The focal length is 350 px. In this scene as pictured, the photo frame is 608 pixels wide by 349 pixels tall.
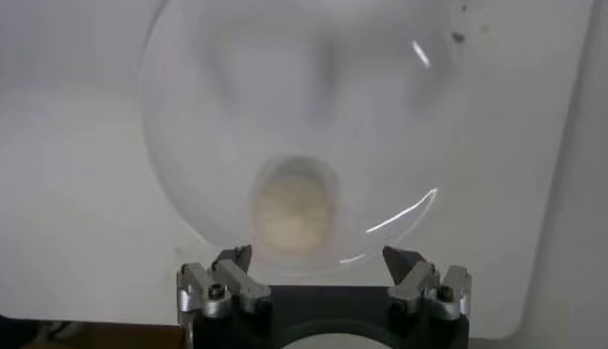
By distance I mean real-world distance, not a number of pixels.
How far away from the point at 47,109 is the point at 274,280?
27.4cm

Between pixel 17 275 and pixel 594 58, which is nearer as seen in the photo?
pixel 17 275

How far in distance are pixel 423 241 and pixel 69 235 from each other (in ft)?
1.21

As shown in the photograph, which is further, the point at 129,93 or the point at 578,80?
the point at 578,80

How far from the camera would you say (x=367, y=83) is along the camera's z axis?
354 mm

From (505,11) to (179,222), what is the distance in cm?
40.3

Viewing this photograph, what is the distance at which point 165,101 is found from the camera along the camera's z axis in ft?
1.07

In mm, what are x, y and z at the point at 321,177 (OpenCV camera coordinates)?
(18, 3, 363)

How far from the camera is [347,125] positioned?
358 millimetres

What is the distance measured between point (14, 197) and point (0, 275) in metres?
0.08

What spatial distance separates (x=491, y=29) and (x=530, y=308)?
0.34 meters

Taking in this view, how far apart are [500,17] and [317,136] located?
0.23m

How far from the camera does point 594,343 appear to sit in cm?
36.6

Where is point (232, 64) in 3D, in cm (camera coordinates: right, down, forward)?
(-6.8, -10.5, 33.3)

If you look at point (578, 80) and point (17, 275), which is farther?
point (578, 80)

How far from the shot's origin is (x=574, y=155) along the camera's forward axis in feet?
1.31

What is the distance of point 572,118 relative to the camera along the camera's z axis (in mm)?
394

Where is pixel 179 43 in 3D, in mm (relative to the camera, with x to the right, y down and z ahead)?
(-114, -120, 317)

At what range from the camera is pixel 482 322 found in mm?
417

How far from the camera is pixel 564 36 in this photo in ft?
1.24

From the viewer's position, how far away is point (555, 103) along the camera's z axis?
0.39 m
